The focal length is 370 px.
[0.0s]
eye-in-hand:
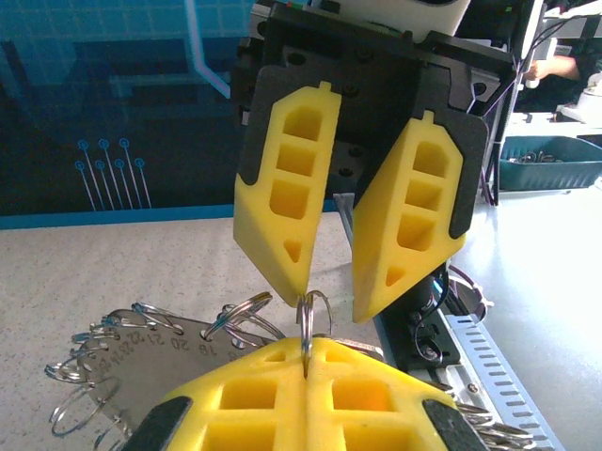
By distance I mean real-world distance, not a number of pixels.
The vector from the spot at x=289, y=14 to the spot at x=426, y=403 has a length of 11.4 centimeters.
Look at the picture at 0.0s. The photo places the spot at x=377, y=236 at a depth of 11.3 centimeters.
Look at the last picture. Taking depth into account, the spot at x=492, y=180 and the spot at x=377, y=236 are 67.2 centimeters apart.
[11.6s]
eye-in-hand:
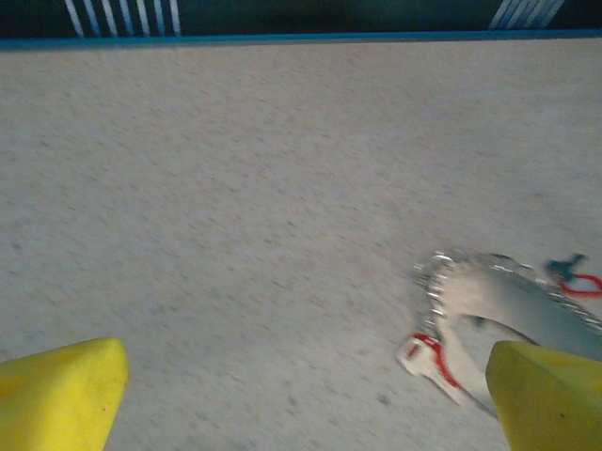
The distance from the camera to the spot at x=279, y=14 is 48.6 centimeters.
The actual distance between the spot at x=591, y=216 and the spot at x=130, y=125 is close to 48.4 centimeters.
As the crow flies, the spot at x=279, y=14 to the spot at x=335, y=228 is 33.2 centimeters.
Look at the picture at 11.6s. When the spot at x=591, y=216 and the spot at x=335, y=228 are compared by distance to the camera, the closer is the spot at x=335, y=228.
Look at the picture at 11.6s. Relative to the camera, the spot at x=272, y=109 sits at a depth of 39.8 centimeters.
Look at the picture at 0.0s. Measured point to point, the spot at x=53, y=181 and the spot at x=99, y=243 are 19.0 centimeters apart.
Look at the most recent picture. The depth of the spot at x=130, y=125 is 35.4 centimeters.
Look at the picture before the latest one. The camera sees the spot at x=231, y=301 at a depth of 48.6 centimeters.
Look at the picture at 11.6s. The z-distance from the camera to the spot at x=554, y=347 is 29.5 centimeters.
